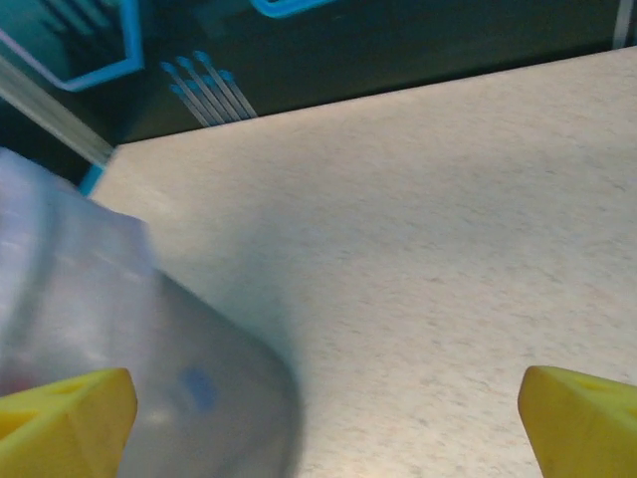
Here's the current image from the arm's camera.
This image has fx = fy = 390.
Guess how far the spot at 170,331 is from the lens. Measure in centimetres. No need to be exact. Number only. 23
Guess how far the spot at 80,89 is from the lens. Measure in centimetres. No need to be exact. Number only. 72
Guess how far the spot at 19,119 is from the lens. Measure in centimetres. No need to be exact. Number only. 74
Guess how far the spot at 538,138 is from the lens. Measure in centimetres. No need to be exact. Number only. 41
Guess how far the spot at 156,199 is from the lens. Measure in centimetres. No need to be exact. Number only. 66
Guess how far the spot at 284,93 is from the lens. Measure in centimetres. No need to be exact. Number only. 60
